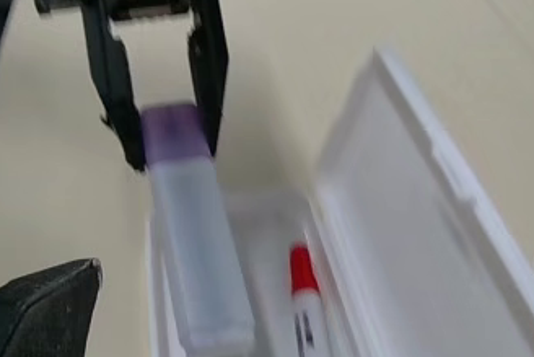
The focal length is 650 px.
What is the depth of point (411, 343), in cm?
25.5
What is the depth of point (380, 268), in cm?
28.3
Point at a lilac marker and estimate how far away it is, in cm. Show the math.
Position in the image: (201, 261)
Endpoints: (159, 238), (227, 223)
Span in pixels = √((227 - 159)² + (238 - 223)²) = 70 px
Physical span ≈ 2.5 cm
Distance from the camera = focal length · physical span / span in pixels = 650 · 2.5 / 70 = 23.2 cm
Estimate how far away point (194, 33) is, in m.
0.26
